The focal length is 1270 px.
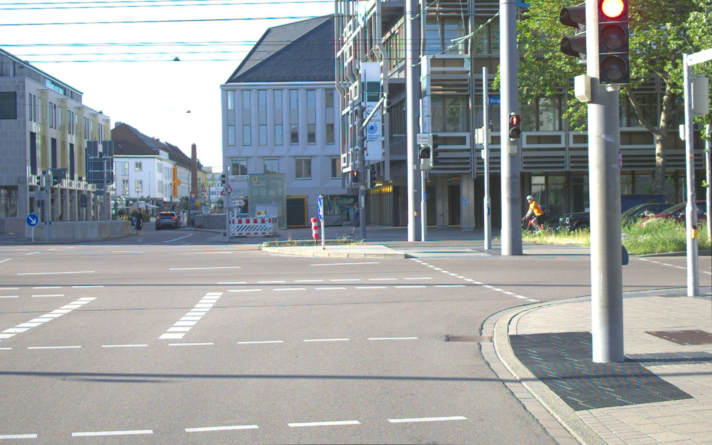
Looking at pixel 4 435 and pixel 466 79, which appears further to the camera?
pixel 466 79

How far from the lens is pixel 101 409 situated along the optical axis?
359 inches

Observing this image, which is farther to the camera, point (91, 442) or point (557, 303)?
point (557, 303)

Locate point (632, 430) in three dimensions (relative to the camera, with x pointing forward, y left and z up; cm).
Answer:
(828, -182, -137)

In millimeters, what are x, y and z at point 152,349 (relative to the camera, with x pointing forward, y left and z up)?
(12744, 2014, -1306)

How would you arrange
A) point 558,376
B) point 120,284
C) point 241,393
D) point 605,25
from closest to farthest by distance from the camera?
point 241,393 → point 558,376 → point 120,284 → point 605,25

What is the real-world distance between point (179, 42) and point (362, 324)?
2039 centimetres

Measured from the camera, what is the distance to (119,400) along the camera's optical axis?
374 inches

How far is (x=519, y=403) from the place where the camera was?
954 centimetres

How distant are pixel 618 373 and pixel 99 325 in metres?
6.83

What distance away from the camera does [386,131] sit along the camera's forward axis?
66.9 m

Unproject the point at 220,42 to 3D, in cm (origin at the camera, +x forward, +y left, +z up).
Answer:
(3410, 357, 467)

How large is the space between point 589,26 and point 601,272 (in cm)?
3744

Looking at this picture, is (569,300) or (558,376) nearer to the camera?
(558,376)

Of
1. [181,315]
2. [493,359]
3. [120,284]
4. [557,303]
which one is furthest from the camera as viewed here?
[120,284]

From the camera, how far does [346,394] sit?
32.4 feet

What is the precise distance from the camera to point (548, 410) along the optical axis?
9.19 meters

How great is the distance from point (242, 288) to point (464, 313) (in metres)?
5.70

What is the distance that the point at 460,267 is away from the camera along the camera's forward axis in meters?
25.9

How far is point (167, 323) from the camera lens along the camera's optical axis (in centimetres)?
1538

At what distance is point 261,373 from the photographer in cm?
1118

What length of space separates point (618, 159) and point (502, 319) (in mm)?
53311

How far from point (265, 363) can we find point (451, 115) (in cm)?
6148
